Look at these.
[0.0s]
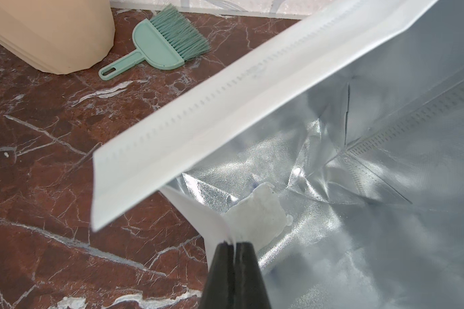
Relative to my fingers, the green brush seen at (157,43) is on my left.
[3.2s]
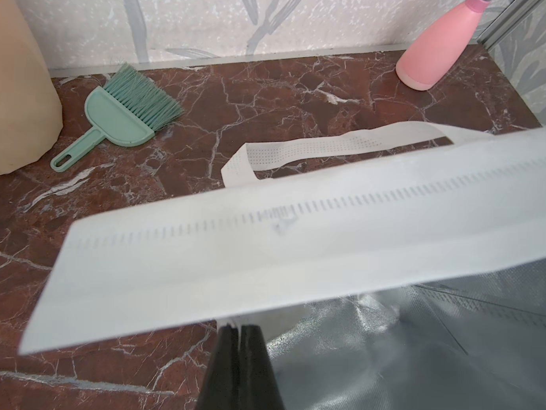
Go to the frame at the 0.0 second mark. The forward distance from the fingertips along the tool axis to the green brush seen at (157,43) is 38.7 centimetres.
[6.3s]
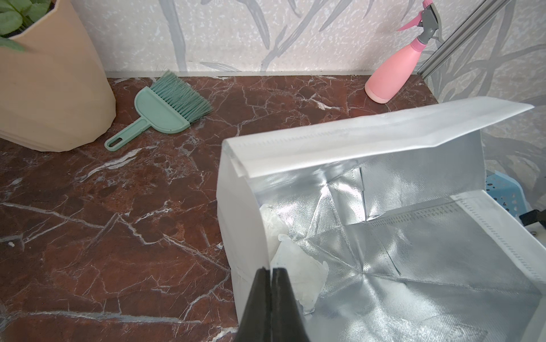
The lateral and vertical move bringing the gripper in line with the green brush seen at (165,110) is 21.5 centimetres to the left and 1.4 centimetres up.
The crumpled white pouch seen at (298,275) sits 23.7 centimetres from the gripper's fingertips.
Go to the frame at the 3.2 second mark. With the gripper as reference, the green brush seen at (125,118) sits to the left.
